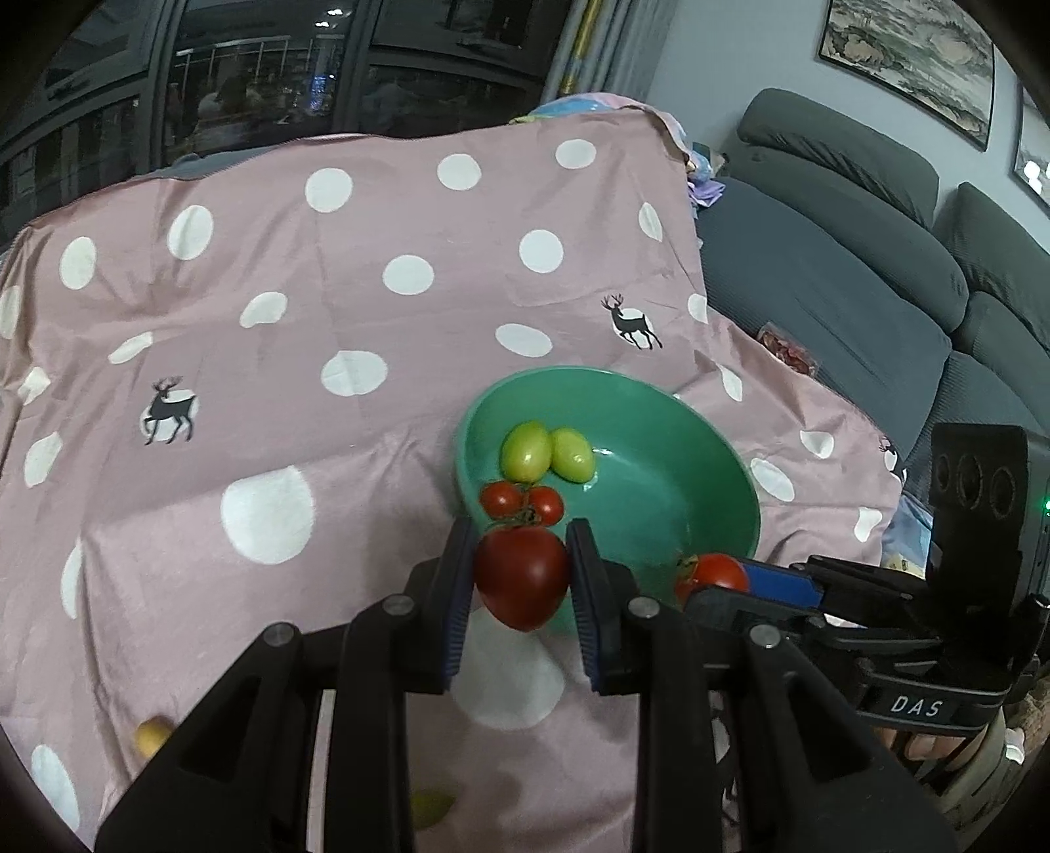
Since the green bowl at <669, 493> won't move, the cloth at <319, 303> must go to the right in the image to meet it.
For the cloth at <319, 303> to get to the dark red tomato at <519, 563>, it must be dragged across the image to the right.
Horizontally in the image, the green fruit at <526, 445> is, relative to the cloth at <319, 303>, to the right.
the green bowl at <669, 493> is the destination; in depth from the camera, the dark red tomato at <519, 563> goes farther
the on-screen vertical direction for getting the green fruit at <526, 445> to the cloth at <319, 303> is up
